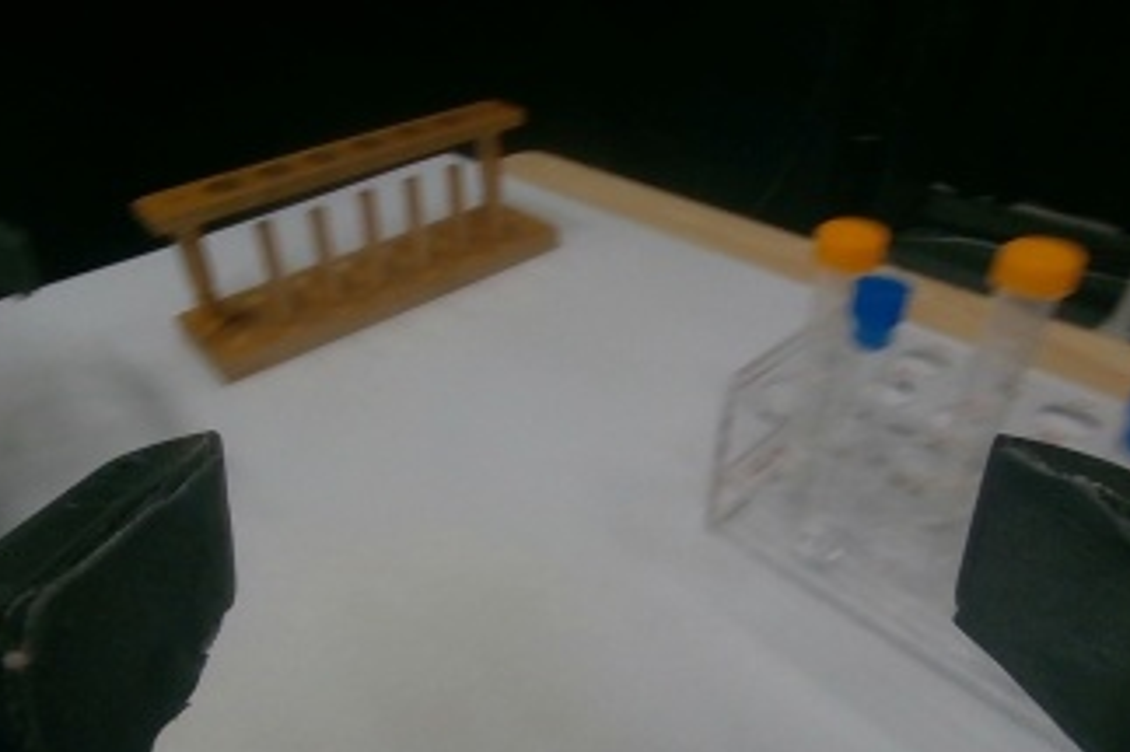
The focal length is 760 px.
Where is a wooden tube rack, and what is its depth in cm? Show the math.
Location: (253, 327)
Edges: (323, 146), (376, 320)
Apparent size = sqrt((376 - 323)^2 + (320 - 146)^2) = 182 px
Actual size: about 10.4 cm
Distance from the camera = focal length * actual size / apparent size = 760 * 10.4 / 182 = 43.4 cm
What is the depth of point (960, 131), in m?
1.956
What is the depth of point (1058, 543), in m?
0.075
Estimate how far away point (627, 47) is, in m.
1.559
